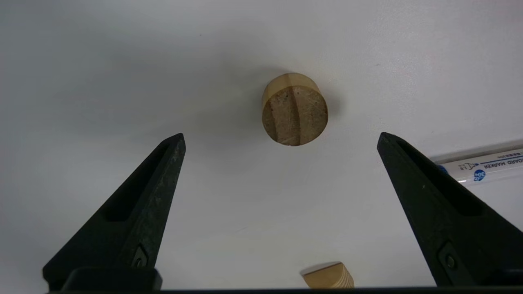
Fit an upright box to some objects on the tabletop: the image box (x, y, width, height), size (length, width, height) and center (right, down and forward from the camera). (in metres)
wooden block: [262, 73, 66, 73]; [0.032, 0.030, 0.022]; [0.016, -0.021, 0.136] m

